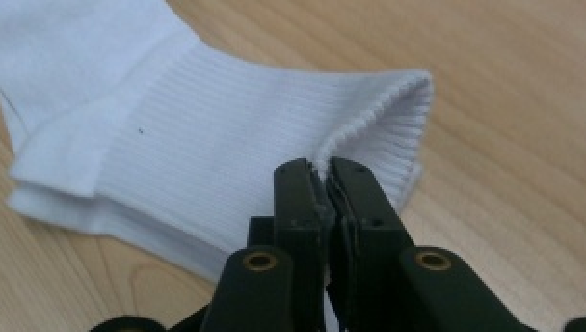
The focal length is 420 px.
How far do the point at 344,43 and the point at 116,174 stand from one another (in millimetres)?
112

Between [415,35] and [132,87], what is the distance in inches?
4.91

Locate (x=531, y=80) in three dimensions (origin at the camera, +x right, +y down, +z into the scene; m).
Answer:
(0.098, -0.035, 0.175)

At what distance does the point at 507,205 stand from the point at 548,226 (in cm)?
1.5

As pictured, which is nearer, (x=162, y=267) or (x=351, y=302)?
(x=351, y=302)

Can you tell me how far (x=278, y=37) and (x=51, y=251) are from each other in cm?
13.2

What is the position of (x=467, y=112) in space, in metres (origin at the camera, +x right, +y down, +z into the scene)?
(0.070, -0.021, 0.171)

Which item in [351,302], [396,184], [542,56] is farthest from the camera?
[542,56]

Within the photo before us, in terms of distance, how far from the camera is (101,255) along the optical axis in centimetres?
15.6

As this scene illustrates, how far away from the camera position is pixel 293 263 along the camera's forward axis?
0.252 ft

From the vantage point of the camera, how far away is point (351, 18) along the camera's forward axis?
195mm

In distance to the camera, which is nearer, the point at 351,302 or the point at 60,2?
the point at 351,302

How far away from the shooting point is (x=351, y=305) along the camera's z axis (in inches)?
3.05

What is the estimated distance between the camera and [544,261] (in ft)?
0.475

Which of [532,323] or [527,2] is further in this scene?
[527,2]

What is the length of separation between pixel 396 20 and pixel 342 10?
25mm

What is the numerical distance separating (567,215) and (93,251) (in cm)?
17.5

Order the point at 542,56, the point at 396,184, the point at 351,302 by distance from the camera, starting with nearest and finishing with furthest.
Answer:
the point at 351,302 → the point at 396,184 → the point at 542,56

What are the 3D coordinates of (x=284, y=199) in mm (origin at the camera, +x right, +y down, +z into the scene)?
(-2, 7, 86)

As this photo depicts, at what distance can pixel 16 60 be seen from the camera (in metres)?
0.184

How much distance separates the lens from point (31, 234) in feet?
0.531

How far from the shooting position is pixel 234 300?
0.207 ft

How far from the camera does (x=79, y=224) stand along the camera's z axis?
158mm
